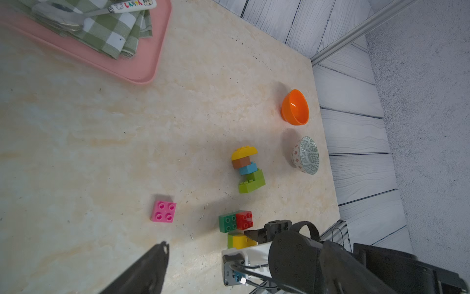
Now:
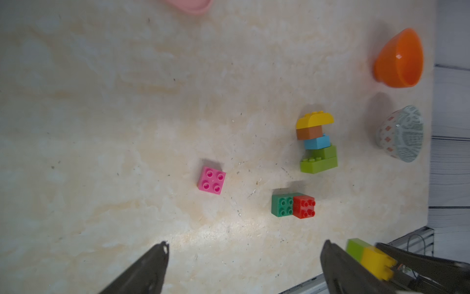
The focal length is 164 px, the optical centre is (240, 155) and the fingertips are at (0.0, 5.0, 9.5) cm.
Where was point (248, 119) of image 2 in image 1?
[191, 157]
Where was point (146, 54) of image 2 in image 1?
[98, 115]
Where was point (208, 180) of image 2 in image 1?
[160, 212]
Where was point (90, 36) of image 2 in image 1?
[43, 104]
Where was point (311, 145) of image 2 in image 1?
[244, 171]
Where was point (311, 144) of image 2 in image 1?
[243, 170]
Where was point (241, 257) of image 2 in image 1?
[197, 278]
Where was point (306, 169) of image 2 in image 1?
[243, 190]
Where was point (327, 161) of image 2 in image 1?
[257, 181]
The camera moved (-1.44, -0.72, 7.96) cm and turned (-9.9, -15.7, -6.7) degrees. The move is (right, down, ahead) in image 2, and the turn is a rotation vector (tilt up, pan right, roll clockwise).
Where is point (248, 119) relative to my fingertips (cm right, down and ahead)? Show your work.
Same point in image 1: (191, 157)
Lens distortion: small
Corrected for the turn = (191, 157) rotated by (9.9, 15.7, 6.7) degrees = (239, 126)
Shift in x = 239 - 248 = -9 px, too small to triangulate
Depth ~ 26.8 cm
Right of the camera ~ 1.2 cm
Down from the camera ~ -5.6 cm
From the fingertips = (right, down, depth) - fingertips = (1.2, -5.6, 26.8) - (0.0, 5.0, 9.5) = (1.2, -10.6, 17.3) cm
Between the fingers? no
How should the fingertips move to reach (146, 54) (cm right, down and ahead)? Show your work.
Same point in image 1: (98, 115)
Lens distortion: small, but non-square pixels can throw off triangulation
Depth ~ 20.9 cm
Right of the camera ~ -12.0 cm
Down from the camera ~ -12.1 cm
From the fingertips = (right, down, depth) - fingertips = (-12.0, -12.1, 20.9) - (0.0, 5.0, 9.5) = (-12.0, -17.1, 11.4) cm
Between the fingers? no
